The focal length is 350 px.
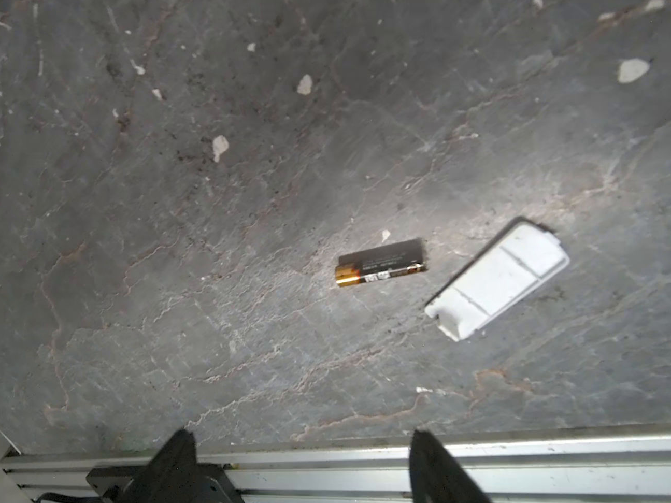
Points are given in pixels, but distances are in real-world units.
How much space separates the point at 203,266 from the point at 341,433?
0.14m

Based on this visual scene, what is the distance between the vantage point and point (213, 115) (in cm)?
16.2

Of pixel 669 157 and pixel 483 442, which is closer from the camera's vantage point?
pixel 669 157

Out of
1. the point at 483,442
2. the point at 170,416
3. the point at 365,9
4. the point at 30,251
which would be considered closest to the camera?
the point at 365,9

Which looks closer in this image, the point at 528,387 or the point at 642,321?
the point at 642,321

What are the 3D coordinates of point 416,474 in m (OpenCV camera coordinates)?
(0.020, 0.053, 0.091)

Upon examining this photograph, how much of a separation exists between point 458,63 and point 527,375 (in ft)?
0.47

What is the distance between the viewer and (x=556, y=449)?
198mm

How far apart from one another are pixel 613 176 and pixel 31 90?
0.923 feet

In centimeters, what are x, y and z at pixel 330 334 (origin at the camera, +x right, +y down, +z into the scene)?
(-0.4, 4.5, 20.2)

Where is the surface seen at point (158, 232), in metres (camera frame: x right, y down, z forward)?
(-0.107, -0.011, 0.200)

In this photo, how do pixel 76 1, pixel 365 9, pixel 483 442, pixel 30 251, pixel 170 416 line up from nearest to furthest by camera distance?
pixel 365 9
pixel 76 1
pixel 483 442
pixel 30 251
pixel 170 416

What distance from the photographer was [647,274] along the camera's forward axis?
150 millimetres

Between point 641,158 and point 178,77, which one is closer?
point 641,158

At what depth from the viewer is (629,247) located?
14.8 cm

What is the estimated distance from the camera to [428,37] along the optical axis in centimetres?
13.1

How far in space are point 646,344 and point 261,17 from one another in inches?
8.19

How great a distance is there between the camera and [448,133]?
144 millimetres

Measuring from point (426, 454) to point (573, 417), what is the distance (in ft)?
0.47

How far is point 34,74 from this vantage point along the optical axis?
17.4 cm

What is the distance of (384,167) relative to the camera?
0.15 m

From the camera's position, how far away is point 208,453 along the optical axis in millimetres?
79

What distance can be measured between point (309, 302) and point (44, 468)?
1.568 feet
